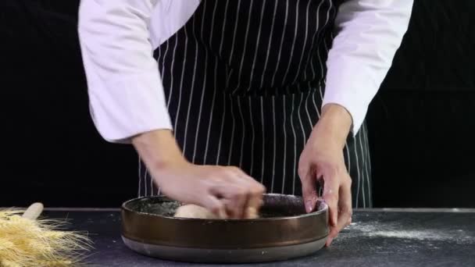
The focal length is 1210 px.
the dough ball range from camera (feet) = 6.2
range to the round metal pan (feet) = 5.7
pixel (193, 42) camera depth (feet) = 7.6
measured depth of pixel (358, 111) (feet) = 7.1
